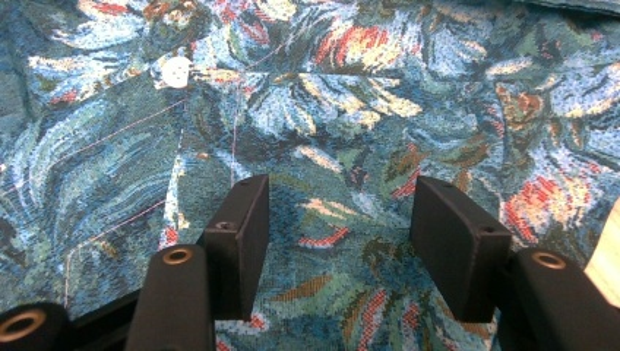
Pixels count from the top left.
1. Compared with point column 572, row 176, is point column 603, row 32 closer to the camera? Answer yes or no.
No.
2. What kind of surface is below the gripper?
Patterned, mostly blue-green fabric
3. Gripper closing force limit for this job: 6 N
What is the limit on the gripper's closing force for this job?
The gripper's closing force is limited to 6 N.
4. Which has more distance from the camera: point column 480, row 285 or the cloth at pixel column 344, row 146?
cloth at pixel column 344, row 146
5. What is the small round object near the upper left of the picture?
A white button
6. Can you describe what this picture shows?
A dark two-fingered gripper is held over multicolored patterned fabric with seams and a small white button on it.
